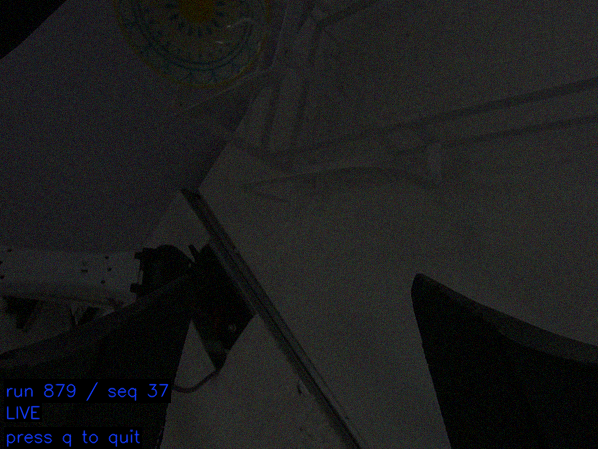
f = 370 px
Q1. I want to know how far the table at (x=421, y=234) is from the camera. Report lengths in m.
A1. 0.418 m.

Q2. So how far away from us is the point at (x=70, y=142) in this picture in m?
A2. Its depth is about 0.655 m.

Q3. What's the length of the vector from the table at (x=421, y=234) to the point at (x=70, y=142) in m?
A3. It comes to 0.625 m.

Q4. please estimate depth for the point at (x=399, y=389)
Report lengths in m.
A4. I'd say 0.384 m.

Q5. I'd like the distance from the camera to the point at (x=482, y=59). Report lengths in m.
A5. Maybe 0.427 m.

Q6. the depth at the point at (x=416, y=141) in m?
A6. 0.455 m, roughly.

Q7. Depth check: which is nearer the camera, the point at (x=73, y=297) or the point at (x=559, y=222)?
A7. the point at (x=559, y=222)

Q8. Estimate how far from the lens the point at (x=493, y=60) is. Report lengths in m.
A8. I'd estimate 0.418 m.

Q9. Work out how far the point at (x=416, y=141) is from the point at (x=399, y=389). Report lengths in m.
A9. The distance is about 0.289 m.

